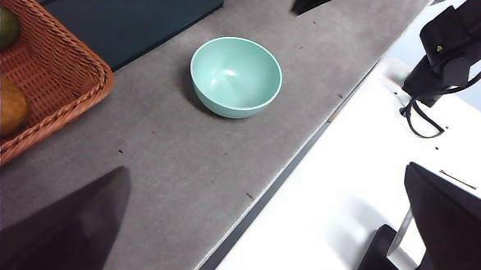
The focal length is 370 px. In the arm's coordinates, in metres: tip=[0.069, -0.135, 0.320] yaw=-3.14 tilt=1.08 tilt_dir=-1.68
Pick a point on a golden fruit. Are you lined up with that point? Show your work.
Golden fruit: at (11, 106)
Spot straight below the gripper: below the picture
Offset right in the picture ≈ -0.222 m
Offset up in the picture ≈ 0.175 m
Picture right, in the arm's axes = (cos(yaw), sin(yaw)) = (cos(-3.14), sin(-3.14)) = (-1.000, -0.002)
Picture up, in the arm's axes = (-sin(yaw), cos(yaw)) = (0.002, -1.000)
Move = offset right · picture right + offset up · picture up = -0.222 · (-1.000, -0.002) + 0.175 · (0.002, -1.000) = (0.222, -0.175) m
Goal = tip + move = (0.069, -0.135) + (0.222, -0.175) = (0.291, -0.310) m
Length of the move = √(0.222² + (-0.175)²) = 0.283 m
Lined up (within 0.02 m)? 0.283 ≥ 0.02, so no
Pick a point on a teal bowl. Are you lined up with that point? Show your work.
Teal bowl: at (235, 75)
Spot straight below the gripper: below the picture
Offset right in the picture ≈ 0.007 m
Offset up in the picture ≈ 0.305 m
Picture right, in the arm's axes = (cos(yaw), sin(yaw)) = (cos(-3.14), sin(-3.14)) = (-1.000, -0.002)
Picture up, in the arm's axes = (-sin(yaw), cos(yaw)) = (0.002, -1.000)
Move = offset right · picture right + offset up · picture up = 0.007 · (-1.000, -0.002) + 0.305 · (0.002, -1.000) = (-0.006, -0.305) m
Goal = tip + move = (0.069, -0.135) + (-0.006, -0.305) = (0.063, -0.440) m
Length of the move = √((-0.006)² + (-0.305)²) = 0.305 m
Lined up (within 0.02 m)? 0.305 ≥ 0.02, so no
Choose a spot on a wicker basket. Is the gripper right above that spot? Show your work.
Wicker basket: at (50, 75)
Spot straight below the gripper: below the picture
Offset right in the picture ≈ -0.221 m
Offset up in the picture ≈ 0.254 m
Picture right, in the arm's axes = (cos(yaw), sin(yaw)) = (cos(-3.14), sin(-3.14)) = (-1.000, -0.002)
Picture up, in the arm's axes = (-sin(yaw), cos(yaw)) = (0.002, -1.000)
Move = offset right · picture right + offset up · picture up = -0.221 · (-1.000, -0.002) + 0.254 · (0.002, -1.000) = (0.222, -0.254) m
Goal = tip + move = (0.069, -0.135) + (0.222, -0.254) = (0.291, -0.389) m
Length of the move = √(0.222² + (-0.254)²) = 0.337 m
Lined up (within 0.02 m)? 0.337 ≥ 0.02, so no
